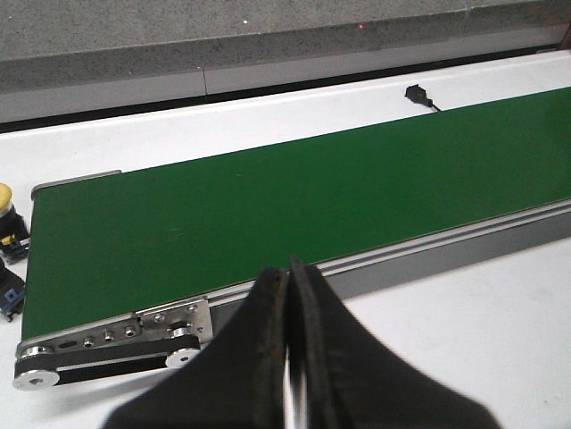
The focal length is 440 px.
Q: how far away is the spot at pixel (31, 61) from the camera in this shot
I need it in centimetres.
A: About 50.0cm.
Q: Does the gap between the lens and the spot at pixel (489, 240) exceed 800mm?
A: No.
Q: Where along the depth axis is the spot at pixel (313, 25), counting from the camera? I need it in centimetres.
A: About 56.4cm.
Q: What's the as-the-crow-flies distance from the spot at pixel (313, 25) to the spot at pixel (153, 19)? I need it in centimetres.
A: About 20.3cm.
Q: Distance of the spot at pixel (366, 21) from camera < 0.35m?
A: No.
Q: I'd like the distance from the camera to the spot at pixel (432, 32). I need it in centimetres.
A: About 62.3cm.
